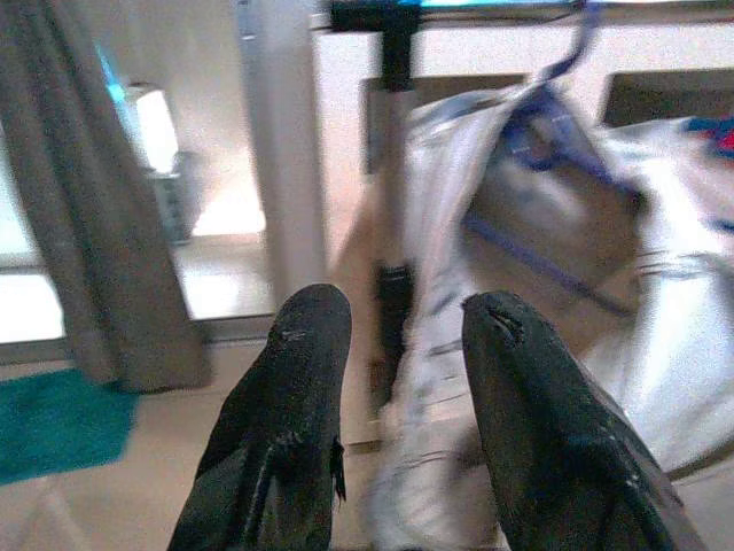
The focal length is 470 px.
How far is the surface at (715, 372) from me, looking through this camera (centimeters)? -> approx. 18.8 cm
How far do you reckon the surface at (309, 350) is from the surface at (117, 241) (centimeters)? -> approx. 100.0 cm
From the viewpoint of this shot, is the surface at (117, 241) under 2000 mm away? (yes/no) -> yes
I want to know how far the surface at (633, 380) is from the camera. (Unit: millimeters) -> approx. 186 mm
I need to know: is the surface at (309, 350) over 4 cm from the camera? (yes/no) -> yes
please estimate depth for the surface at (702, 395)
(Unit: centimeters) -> approx. 19.0 cm
